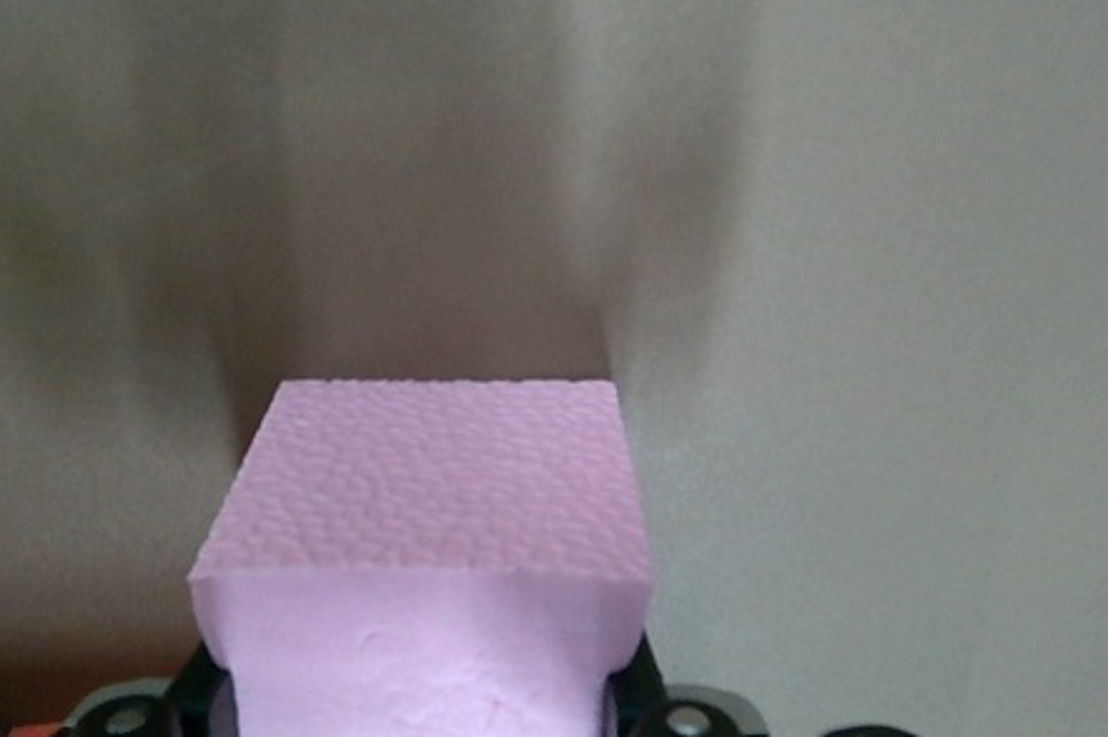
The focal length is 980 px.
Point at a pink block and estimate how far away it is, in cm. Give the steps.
Pixel: (422, 580)
Opposite edges: (206, 637), (637, 637)
Apparent size = 637 - 206 = 431 px
Actual size ~ 5.6 cm
Distance from the camera = focal length * actual size / apparent size = 980 * 5.6 / 431 = 12.7 cm
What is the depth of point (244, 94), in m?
0.159
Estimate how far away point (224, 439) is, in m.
0.180
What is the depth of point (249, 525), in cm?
12.9
